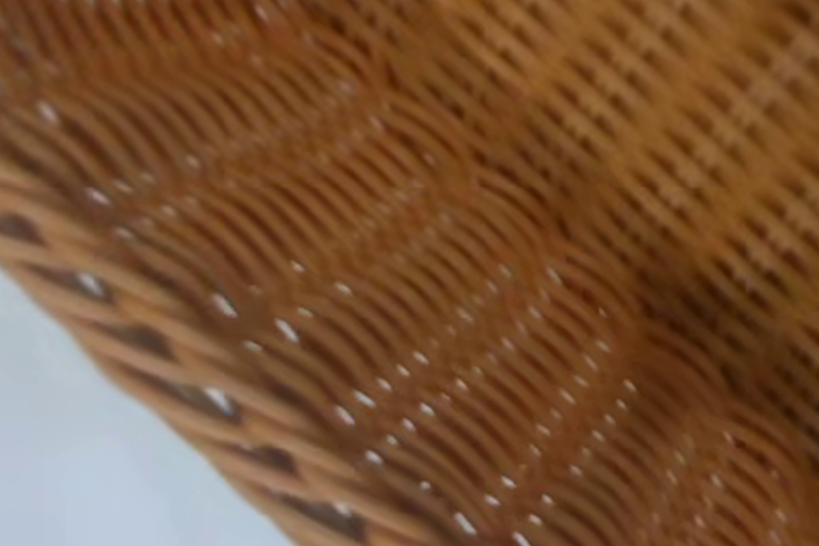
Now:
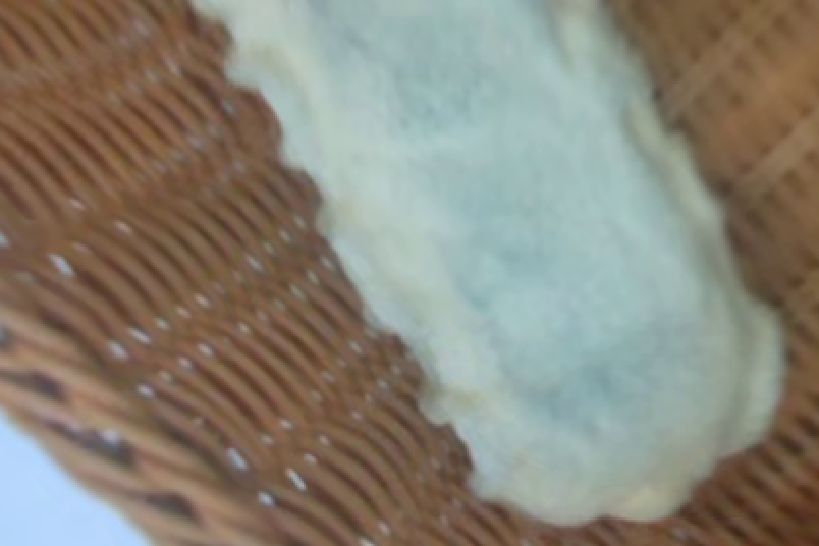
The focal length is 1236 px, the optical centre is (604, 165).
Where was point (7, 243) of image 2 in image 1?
[230, 312]
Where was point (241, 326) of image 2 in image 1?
[456, 383]
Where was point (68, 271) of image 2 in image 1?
[293, 338]
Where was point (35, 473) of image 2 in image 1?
[256, 524]
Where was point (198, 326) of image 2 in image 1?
[416, 385]
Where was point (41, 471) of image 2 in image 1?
[262, 522]
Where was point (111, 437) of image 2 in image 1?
[341, 500]
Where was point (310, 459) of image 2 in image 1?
[532, 518]
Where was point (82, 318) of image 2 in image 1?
[309, 383]
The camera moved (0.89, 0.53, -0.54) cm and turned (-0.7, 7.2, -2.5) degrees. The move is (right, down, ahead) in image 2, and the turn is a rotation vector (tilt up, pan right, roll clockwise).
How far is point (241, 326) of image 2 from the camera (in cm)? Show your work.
In image 1: (456, 383)
Lens distortion: small
Corrected for the turn = (456, 383) rotated by (0.7, -7.2, 2.5) degrees = (286, 362)
Parallax in x = 286 - 241 = 45 px
Pixels from centre = 286 - 604 = -318 px
Depth = (focal length * move right - pixels from centre * move ahead) / parallax = (1236 * 0.89 - (-318) * (-0.54)) / 45 = (1100.04 - 171.72) / 45 = 928.32 / 45 = 20.6 cm
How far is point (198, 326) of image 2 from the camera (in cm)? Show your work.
In image 1: (416, 385)
Lens distortion: small
Corrected for the turn = (416, 385) rotated by (0.7, -7.2, 2.5) degrees = (244, 363)
Parallax in x = 244 - 198 = 46 px
Pixels from centre = 244 - 604 = -360 px
Depth = (focal length * move right - pixels from centre * move ahead) / parallax = (1236 * 0.89 - (-360) * (-0.54)) / 46 = (1100.04 - 194.4) / 46 = 905.64 / 46 = 19.7 cm
